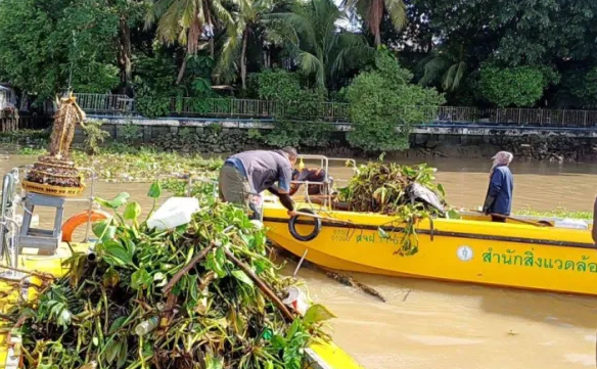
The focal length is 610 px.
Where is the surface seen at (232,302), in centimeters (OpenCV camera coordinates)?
(-36, 64, 330)

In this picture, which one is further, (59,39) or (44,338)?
(59,39)

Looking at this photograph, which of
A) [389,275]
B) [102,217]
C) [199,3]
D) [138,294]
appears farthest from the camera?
[199,3]

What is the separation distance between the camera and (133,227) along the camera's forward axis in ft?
11.3

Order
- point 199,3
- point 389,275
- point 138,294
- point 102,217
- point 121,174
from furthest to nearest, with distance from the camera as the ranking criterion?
point 199,3 → point 121,174 → point 389,275 → point 102,217 → point 138,294

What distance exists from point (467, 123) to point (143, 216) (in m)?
20.0

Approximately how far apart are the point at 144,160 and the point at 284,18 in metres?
9.97

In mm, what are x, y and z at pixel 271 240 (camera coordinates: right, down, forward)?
(-369, 764, 8268)

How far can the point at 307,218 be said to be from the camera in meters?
7.75

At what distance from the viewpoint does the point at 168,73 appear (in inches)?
1057

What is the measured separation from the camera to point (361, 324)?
6237 mm

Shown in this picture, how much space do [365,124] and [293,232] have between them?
17.6 metres

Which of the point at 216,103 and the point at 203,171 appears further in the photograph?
the point at 216,103

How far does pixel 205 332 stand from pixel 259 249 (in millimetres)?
713

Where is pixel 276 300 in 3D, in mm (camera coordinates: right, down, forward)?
(-123, 645, 3398)

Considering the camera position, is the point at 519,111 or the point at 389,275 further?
the point at 519,111

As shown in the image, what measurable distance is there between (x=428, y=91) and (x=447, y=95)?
4.06 metres

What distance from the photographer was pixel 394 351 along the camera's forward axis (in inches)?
222

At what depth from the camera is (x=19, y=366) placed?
2.97 metres

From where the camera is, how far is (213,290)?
3285 millimetres

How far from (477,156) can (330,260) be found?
21385 millimetres

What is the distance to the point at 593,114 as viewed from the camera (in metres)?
28.4

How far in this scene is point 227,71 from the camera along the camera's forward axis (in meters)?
27.0
